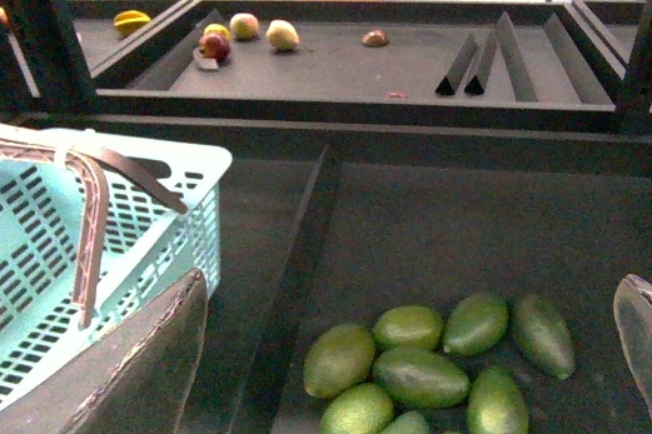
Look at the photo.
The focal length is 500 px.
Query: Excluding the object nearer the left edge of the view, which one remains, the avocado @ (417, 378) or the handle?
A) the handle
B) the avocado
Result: B) the avocado
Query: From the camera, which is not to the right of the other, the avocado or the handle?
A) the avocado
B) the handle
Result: B) the handle
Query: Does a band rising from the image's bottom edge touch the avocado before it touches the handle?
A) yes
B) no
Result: A) yes
